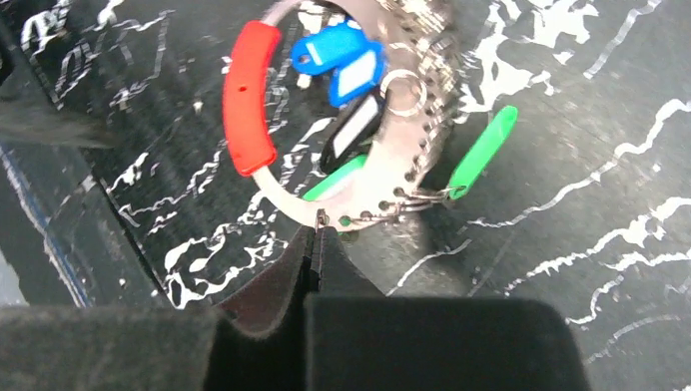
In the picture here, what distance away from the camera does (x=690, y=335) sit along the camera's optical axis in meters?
0.18

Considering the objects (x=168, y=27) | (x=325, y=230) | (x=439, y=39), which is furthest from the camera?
(x=168, y=27)

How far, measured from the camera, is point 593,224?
19.3cm

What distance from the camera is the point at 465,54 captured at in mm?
205

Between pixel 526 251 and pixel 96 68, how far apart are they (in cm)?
29.2

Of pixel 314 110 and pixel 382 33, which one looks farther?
pixel 314 110

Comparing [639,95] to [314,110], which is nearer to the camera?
[639,95]

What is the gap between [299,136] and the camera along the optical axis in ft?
0.79

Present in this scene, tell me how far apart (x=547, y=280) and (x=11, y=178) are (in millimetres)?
380

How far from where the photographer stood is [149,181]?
11.08 inches

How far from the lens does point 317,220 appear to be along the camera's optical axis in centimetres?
16.5

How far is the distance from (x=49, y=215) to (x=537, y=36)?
1.136ft

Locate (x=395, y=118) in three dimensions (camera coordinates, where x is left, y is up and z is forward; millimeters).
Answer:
(-20, 31, 174)

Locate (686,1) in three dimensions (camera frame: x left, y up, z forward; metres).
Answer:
(-0.138, 0.079, 0.173)

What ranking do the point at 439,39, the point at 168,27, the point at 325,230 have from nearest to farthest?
the point at 325,230
the point at 439,39
the point at 168,27

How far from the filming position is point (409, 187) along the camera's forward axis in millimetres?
168

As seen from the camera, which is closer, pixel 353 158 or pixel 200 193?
pixel 353 158

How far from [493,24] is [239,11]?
141 millimetres

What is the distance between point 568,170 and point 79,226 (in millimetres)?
318

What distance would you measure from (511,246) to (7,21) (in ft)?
1.27

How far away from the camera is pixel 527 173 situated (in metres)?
0.20

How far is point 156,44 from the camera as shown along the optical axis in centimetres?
26.9

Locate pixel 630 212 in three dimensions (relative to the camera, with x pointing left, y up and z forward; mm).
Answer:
(-123, -8, 188)
